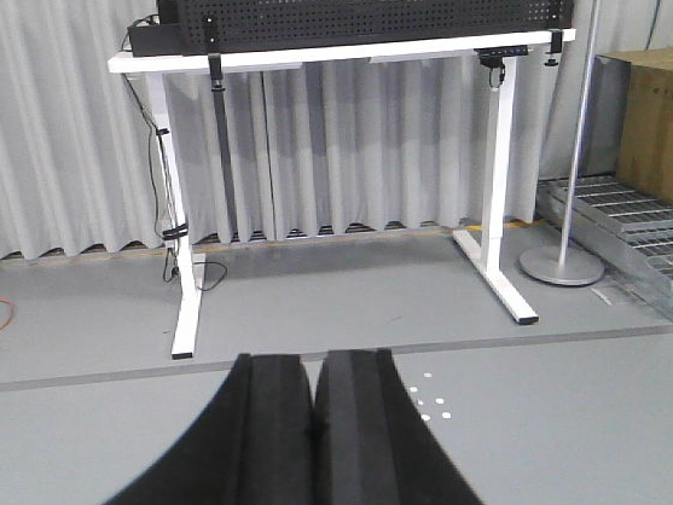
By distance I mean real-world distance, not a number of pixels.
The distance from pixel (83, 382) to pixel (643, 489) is 4.5 feet.
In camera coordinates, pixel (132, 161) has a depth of 7.2 feet.
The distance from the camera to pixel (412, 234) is 8.0 feet.
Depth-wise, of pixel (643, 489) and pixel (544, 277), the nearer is pixel (643, 489).
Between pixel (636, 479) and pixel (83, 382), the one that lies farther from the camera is pixel (83, 382).
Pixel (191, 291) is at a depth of 6.4 feet.
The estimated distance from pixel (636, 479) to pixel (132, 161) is 6.1 feet.
